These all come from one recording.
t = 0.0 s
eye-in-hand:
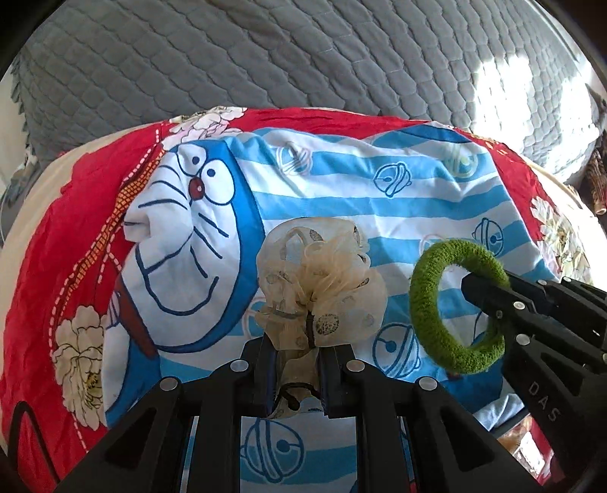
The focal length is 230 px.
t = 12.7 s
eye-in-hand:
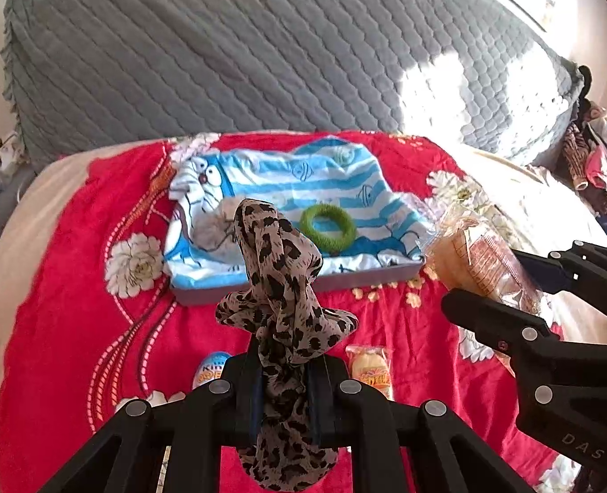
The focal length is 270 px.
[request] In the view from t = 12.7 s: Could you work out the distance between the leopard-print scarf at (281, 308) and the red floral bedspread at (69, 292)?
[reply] The distance is about 34.2 cm.
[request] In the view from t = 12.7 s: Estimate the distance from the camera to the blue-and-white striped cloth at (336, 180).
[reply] The blue-and-white striped cloth at (336, 180) sits about 44.8 cm away.
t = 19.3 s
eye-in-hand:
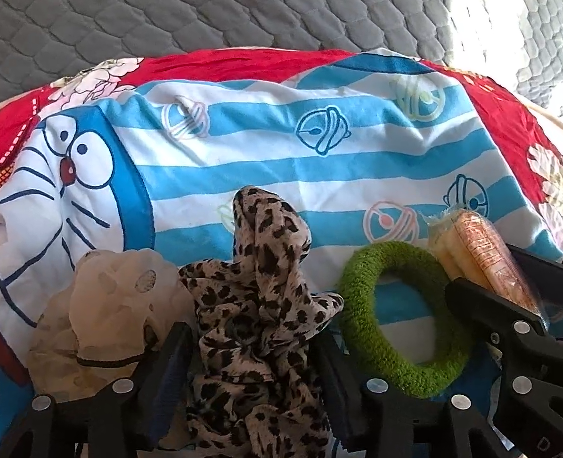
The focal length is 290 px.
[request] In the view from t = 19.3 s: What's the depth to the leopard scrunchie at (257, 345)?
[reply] It's about 9.6 cm away.
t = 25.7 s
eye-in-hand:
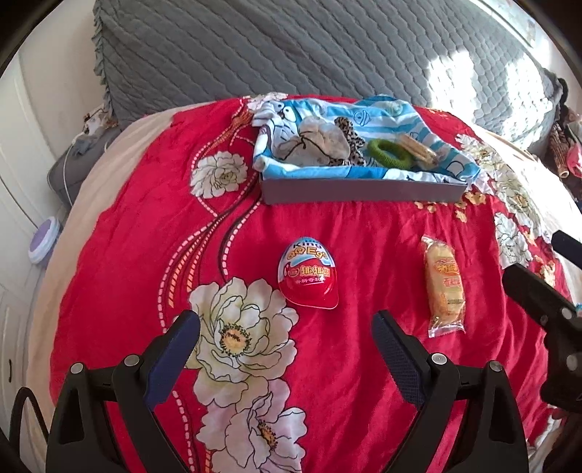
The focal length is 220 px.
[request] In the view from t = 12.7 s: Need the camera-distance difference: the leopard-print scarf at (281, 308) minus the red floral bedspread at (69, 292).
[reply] Looks like -17.1 cm.
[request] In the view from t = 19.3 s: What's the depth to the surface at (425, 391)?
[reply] Estimated at 10.2 cm.
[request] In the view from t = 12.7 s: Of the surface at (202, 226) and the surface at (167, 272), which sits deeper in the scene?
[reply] The farther one is the surface at (202, 226).
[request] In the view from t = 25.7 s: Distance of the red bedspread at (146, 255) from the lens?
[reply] The camera is 22.4 cm from the red bedspread at (146, 255).
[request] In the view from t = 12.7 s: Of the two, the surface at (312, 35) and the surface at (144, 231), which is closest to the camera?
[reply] The surface at (144, 231), I think.
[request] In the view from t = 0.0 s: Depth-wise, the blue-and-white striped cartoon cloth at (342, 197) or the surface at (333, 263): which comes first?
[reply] The surface at (333, 263) is nearer.
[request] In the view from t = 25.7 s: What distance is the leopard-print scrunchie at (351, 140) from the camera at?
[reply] Maybe 29.0 cm.
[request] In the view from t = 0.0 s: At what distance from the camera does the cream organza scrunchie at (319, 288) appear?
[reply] It's roughly 8.9 cm from the lens.
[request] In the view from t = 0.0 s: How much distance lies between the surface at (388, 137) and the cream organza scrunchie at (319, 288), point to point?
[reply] Looks like 17.2 cm.
